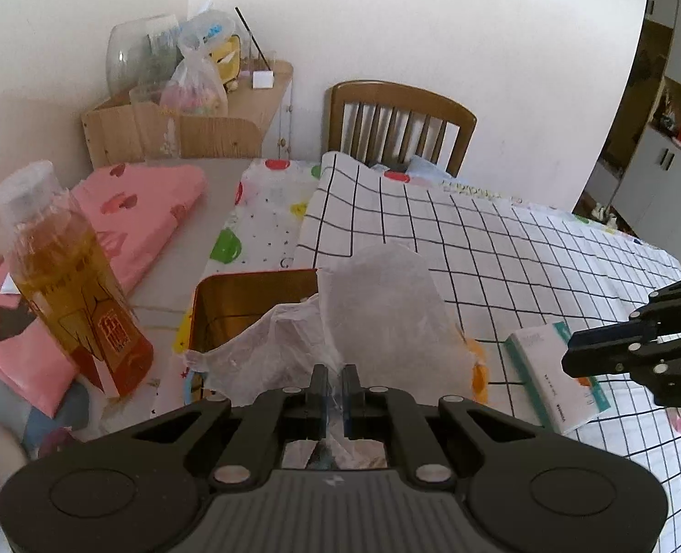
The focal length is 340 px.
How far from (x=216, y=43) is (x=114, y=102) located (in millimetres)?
223

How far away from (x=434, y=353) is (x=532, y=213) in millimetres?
475

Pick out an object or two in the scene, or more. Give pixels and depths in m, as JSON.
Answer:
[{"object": "tin box", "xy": [245, 307], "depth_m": 0.278}, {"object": "thin plastic bag", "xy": [369, 316], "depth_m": 0.163}]

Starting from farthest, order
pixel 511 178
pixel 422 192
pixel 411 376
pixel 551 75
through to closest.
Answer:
pixel 511 178, pixel 551 75, pixel 422 192, pixel 411 376

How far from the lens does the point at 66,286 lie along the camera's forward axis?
5.96 inches

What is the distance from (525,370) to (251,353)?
26.5 centimetres

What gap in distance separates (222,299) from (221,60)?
68.0 centimetres

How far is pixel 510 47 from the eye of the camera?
0.857 m

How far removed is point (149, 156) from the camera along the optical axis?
1.583 ft

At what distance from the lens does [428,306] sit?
165mm

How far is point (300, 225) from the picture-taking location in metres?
0.399

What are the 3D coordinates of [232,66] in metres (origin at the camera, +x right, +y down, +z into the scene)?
(-0.268, -0.530, 0.716)

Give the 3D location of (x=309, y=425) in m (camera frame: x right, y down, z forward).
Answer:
(-0.009, 0.042, 0.091)

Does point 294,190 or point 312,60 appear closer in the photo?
point 294,190

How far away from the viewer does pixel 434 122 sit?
98.7cm

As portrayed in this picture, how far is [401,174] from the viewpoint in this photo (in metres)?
0.535

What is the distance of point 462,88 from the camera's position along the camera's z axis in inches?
38.82

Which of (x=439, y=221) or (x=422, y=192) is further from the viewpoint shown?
(x=422, y=192)
